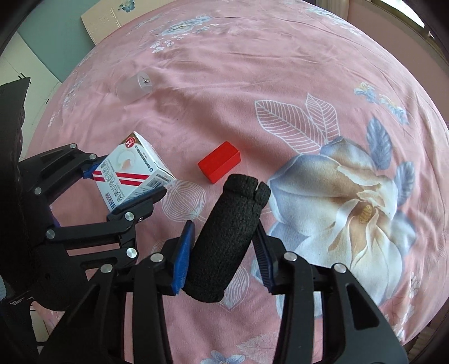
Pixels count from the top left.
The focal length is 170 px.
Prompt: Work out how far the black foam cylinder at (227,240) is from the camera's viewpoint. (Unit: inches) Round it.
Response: The camera is 4in from the black foam cylinder at (227,240).

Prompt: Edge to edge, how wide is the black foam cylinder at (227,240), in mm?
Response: My estimate is 29mm.

